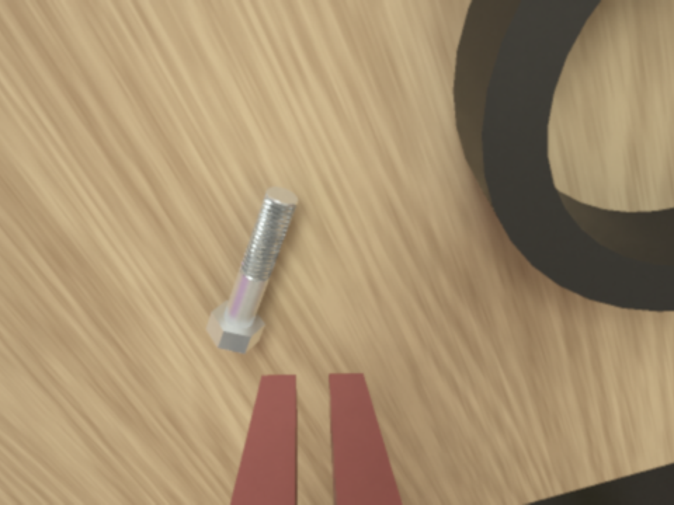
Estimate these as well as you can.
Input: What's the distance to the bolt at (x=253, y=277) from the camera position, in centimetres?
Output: around 15.9 centimetres
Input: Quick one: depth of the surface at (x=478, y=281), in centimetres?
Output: around 17.7 centimetres
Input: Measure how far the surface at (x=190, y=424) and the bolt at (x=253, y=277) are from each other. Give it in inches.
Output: around 2.6 inches
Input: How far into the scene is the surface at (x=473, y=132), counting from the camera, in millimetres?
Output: around 134 millimetres
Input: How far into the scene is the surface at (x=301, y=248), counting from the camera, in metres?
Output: around 0.167 metres
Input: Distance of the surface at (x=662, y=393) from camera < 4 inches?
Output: no
